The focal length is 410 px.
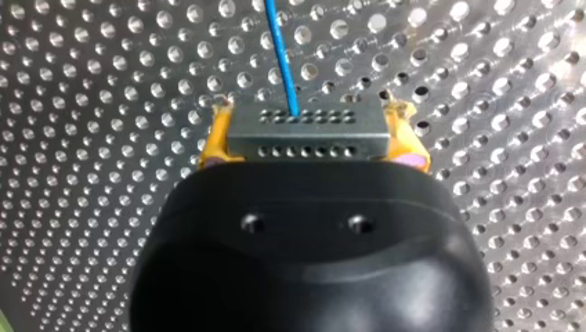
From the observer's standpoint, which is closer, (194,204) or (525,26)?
(194,204)

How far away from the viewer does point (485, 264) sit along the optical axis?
272 millimetres

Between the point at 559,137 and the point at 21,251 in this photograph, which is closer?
the point at 559,137

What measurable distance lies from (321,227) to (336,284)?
0.039ft

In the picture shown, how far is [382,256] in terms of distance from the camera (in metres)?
0.07

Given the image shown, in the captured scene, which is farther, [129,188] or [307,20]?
[129,188]

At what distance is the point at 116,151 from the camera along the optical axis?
30.0 cm

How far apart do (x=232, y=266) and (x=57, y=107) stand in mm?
278

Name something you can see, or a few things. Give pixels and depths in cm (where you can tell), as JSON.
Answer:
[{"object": "connector", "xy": [307, 136], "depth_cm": 11.7}, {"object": "blue cable", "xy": [284, 56]}]

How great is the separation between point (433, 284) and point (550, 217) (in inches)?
8.52

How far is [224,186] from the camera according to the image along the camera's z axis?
0.09 metres

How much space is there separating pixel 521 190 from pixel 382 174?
0.19m

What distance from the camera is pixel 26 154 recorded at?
322 mm

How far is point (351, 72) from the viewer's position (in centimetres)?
23.2

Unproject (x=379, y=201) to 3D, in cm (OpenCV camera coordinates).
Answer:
(1.7, 0.6, 8.2)

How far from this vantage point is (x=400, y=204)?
8.1 centimetres

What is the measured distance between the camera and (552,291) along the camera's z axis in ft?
0.88

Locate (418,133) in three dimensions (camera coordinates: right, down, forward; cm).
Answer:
(7.3, -2.1, 24.0)
